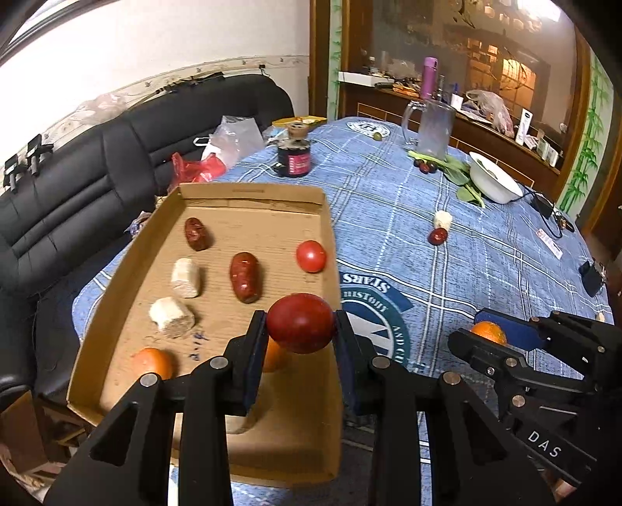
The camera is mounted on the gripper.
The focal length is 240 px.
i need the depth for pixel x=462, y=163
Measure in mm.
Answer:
442mm
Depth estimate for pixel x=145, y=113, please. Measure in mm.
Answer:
759mm
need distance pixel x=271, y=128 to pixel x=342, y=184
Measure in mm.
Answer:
851mm
